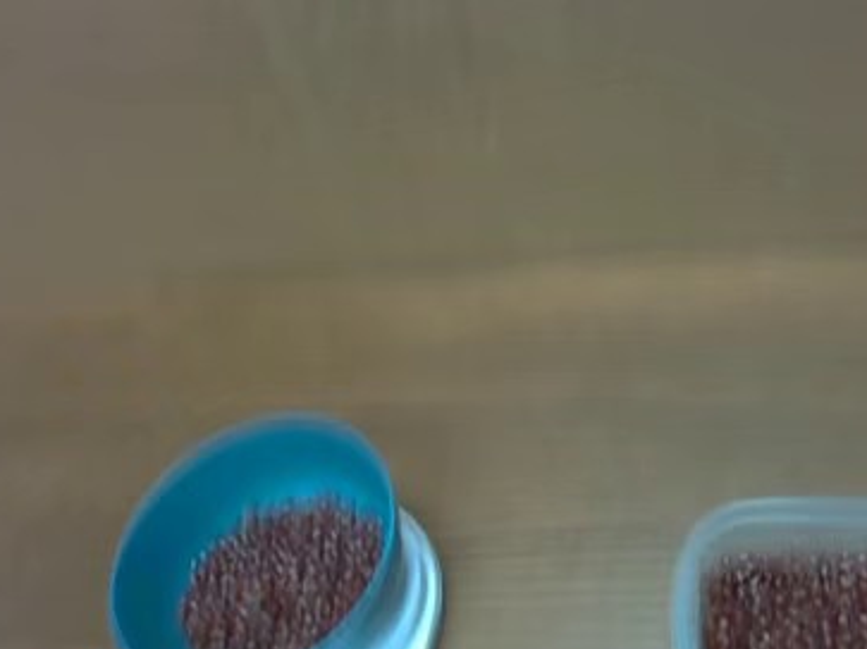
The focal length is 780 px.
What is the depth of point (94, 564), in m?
0.575
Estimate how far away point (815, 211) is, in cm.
57.7
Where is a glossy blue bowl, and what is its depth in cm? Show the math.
Pixel: (290, 456)
Edge pixels: (115, 553), (392, 553)
Size in the image = 392 - 115 = 277 px
Physical size ≈ 15.8 cm
Depth = focal length · physical size / size in the image = 780 · 15.8 / 277 = 44.5 cm
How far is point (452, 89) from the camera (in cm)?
55.4
